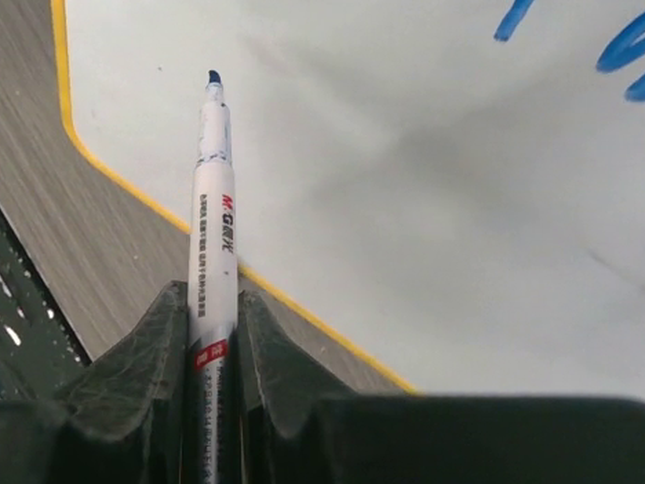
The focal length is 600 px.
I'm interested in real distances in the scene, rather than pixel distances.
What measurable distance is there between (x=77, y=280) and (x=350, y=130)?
8.48 inches

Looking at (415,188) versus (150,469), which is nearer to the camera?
(150,469)

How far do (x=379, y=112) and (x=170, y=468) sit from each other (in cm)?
12.1

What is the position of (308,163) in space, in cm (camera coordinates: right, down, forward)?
(-0.6, -2.8, 21.1)

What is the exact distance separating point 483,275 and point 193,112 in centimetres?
11.9

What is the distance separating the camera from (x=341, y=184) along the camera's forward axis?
0.210 meters

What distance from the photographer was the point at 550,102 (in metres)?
0.146

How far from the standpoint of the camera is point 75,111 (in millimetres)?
265

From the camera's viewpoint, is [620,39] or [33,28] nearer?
[620,39]

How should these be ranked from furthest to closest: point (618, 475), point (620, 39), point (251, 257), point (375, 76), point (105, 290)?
point (105, 290) > point (251, 257) > point (375, 76) > point (620, 39) > point (618, 475)

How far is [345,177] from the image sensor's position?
0.206m

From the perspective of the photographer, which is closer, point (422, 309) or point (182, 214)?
point (422, 309)

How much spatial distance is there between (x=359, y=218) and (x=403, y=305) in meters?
0.050

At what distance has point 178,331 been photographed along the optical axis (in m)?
0.111

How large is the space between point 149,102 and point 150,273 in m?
0.126

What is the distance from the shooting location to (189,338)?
11.5 cm

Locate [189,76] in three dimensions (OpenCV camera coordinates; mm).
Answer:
(-47, -59, 206)

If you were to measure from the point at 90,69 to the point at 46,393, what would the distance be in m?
0.210

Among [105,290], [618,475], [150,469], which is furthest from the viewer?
[105,290]

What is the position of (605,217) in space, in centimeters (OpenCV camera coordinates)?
(7.1, -0.6, 16.6)

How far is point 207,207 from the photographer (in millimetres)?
131

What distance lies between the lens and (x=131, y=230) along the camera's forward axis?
325 mm

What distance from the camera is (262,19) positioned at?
6.66 inches
